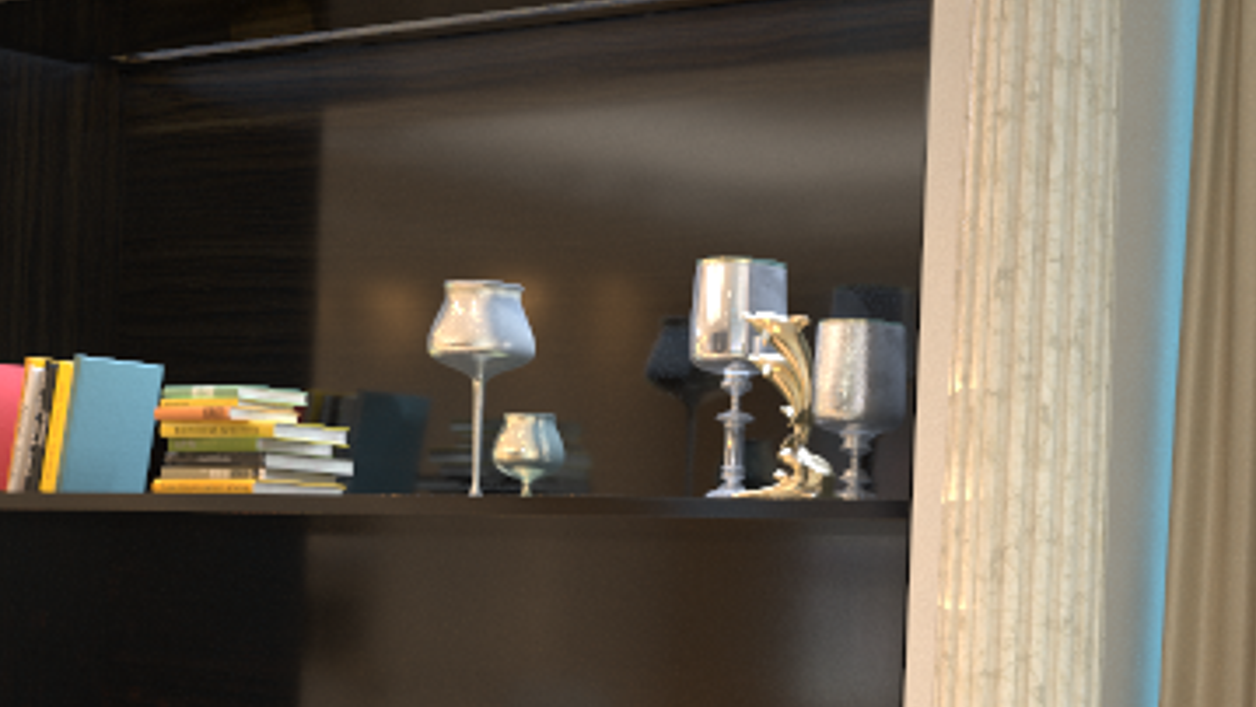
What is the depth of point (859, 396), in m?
4.958
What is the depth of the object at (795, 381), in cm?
480.8
